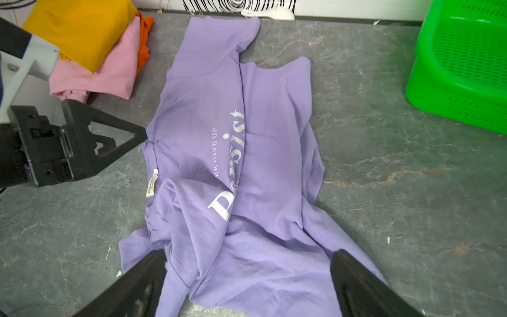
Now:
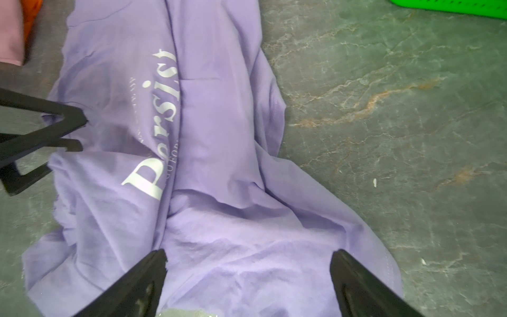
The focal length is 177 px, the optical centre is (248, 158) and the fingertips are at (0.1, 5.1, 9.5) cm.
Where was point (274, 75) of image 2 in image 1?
[316, 142]
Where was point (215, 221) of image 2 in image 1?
[265, 246]
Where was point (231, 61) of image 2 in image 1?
[289, 130]
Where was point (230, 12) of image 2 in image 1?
[290, 94]
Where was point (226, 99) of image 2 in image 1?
[281, 157]
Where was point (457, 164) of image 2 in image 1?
[455, 238]
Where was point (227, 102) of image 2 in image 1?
[282, 159]
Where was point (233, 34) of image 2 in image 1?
[291, 110]
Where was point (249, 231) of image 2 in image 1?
[291, 258]
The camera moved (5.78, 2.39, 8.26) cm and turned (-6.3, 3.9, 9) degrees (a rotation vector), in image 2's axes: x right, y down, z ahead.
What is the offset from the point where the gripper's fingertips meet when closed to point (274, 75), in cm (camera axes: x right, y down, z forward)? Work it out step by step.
In image 1: (316, 142)
Lens distortion: small, but non-square pixels can throw off triangulation
Depth ~ 22.4 cm
Right of the camera ~ 3.3 cm
Down from the camera ~ -9.7 cm
From the fingertips = (right, down, depth) - fingertips = (3.3, -9.7, 22.4) - (0.1, 5.1, 9.5) = (3.2, -14.8, 12.9) cm
Would closing now pinch that exact spot? no
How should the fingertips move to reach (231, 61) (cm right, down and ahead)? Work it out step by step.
In image 1: (289, 130)
Lens distortion: small, but non-square pixels can throw off triangulation
Depth ~ 20.8 cm
Right of the camera ~ -1.9 cm
Down from the camera ~ -10.6 cm
From the fingertips = (right, down, depth) - fingertips = (-1.9, -10.6, 20.8) - (0.1, 5.1, 9.5) = (-2.0, -15.7, 11.3) cm
Would closing now pinch that exact spot? no
